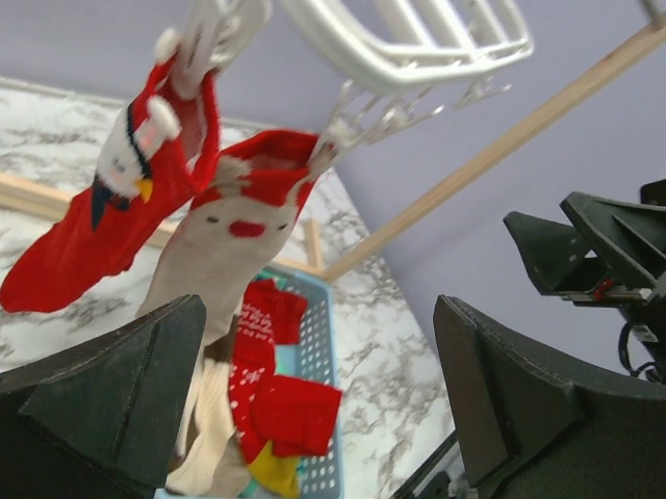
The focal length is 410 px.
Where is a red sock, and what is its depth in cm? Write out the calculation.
Pixel: (295, 411)
Opposite edges: (252, 409), (334, 427)
Apparent span = √((334 − 252)² + (427 − 409)²) = 84 px
Physical span ≈ 10.1 cm
Depth = focal length × physical span / apparent span = 410 × 10.1 / 84 = 49.3 cm
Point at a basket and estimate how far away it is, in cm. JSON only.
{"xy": [310, 359], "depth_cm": 58.0}
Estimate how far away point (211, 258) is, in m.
0.295
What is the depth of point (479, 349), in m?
0.105
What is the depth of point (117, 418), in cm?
9.0
